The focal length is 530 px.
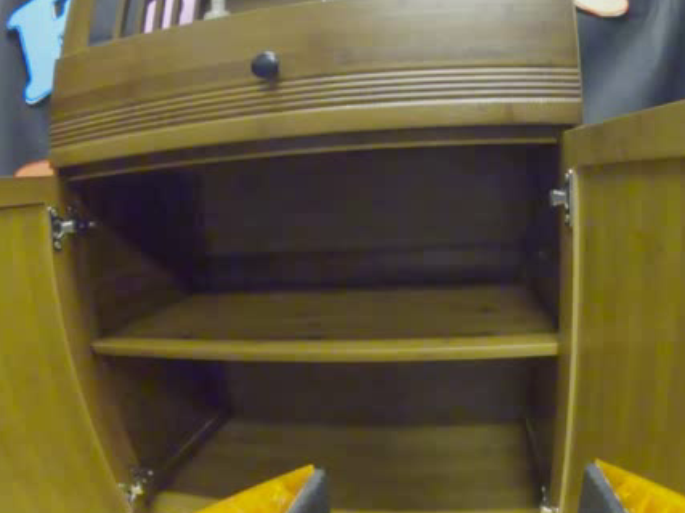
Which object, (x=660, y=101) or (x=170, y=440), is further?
(x=660, y=101)

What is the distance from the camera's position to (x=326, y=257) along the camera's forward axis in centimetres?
84.2

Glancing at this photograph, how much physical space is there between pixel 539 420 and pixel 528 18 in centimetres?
57.0

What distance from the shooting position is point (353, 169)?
815 millimetres

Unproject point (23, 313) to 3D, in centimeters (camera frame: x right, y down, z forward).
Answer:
(-34.4, 6.1, 46.3)

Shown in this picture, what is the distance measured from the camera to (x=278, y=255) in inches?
33.56

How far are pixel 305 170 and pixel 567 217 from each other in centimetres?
50.2

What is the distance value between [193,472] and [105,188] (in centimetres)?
48.4

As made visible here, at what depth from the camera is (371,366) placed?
0.845 m

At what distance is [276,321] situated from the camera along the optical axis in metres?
0.606

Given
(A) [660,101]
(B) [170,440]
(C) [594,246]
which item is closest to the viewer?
(C) [594,246]

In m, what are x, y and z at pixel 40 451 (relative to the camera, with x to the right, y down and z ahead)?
(-0.352, 0.233, 0.462)

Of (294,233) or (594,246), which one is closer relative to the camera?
(594,246)

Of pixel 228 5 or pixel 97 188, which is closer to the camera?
pixel 97 188

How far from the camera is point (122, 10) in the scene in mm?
602

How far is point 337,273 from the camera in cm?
84.3

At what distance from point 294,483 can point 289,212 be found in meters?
0.722

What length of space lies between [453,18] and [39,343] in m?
0.557

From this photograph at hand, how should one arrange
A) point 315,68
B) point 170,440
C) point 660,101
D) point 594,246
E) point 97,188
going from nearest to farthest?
point 594,246
point 315,68
point 97,188
point 170,440
point 660,101

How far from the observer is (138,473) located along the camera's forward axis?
2.014 ft

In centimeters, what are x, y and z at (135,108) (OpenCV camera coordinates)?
(-22.1, -17.2, 48.3)

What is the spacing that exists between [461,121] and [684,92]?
2.754ft

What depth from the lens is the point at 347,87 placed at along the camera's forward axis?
44.3 cm
